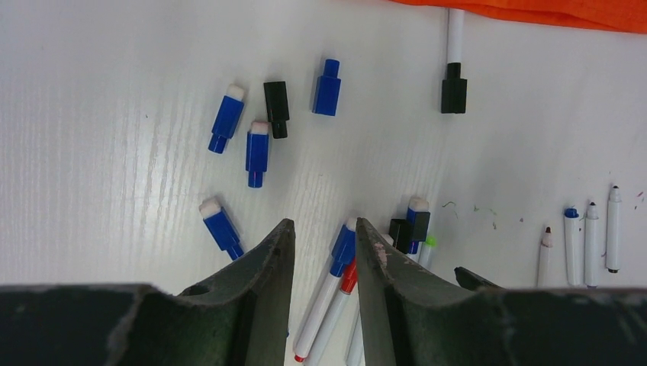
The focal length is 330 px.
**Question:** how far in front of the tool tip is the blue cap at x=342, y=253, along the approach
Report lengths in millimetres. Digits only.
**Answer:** 26

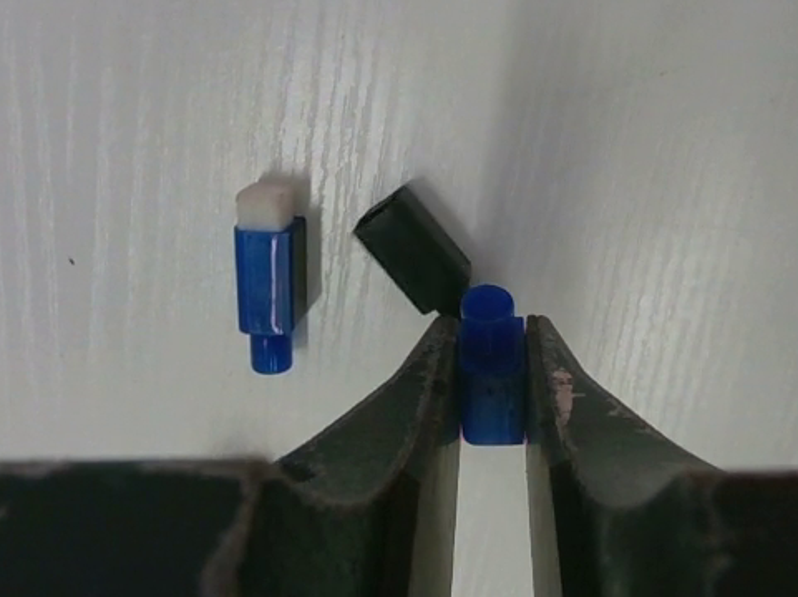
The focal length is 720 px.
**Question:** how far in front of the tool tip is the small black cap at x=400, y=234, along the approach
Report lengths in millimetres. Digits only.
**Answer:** 11

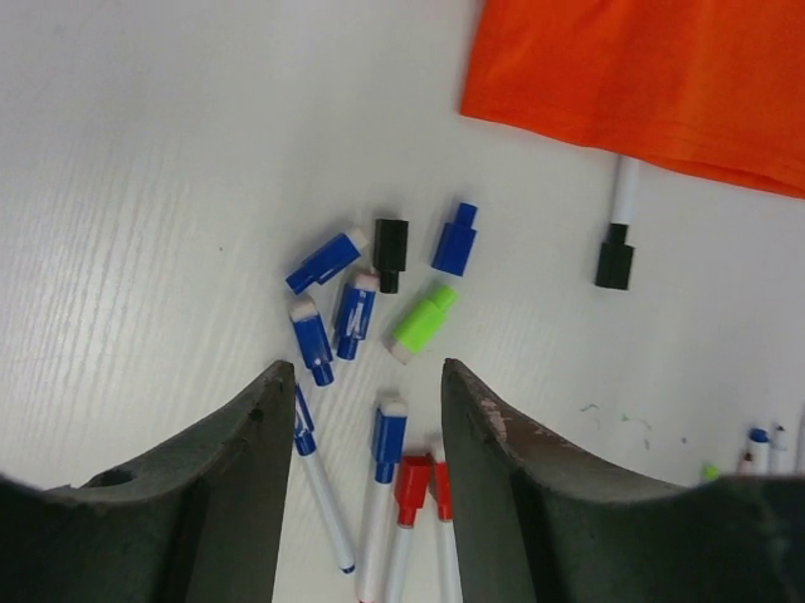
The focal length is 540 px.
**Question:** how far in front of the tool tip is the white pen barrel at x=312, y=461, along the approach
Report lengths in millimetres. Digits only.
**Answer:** 25

